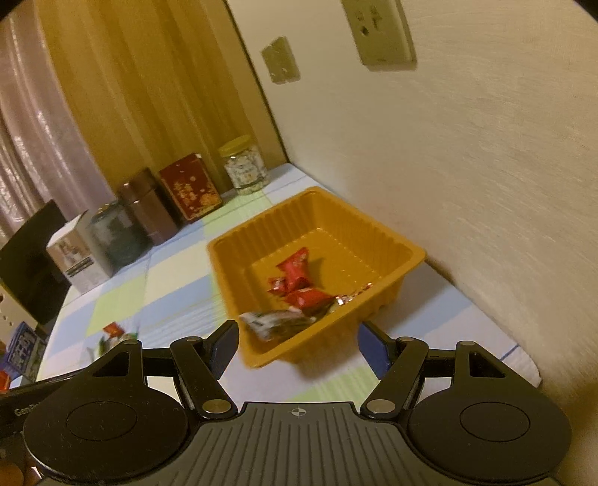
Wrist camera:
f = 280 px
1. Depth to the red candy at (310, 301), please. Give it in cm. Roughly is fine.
About 33 cm
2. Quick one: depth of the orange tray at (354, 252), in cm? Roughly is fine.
About 41 cm
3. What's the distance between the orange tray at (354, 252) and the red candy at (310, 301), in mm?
About 116 mm
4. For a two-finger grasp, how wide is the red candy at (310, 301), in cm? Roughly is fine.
About 4 cm
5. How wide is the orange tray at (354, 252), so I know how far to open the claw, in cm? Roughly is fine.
About 21 cm
